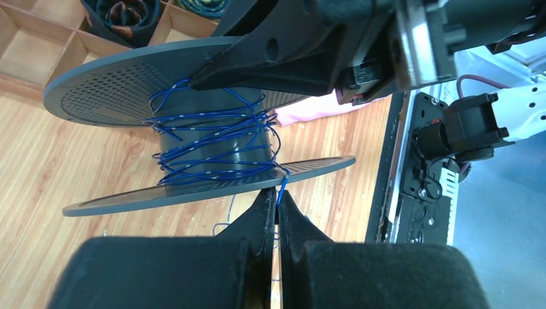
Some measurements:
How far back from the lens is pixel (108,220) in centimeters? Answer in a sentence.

It's about 34.7 cm away.

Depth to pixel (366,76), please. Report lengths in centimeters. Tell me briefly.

Somewhere near 10.6 cm.

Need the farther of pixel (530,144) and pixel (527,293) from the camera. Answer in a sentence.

That's pixel (530,144).

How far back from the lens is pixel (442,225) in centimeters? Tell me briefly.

Maybe 47.5 cm.

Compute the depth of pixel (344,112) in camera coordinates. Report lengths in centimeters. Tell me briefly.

Looks like 46.0 cm.

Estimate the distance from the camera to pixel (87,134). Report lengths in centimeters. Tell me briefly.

Estimated at 36.1 cm.

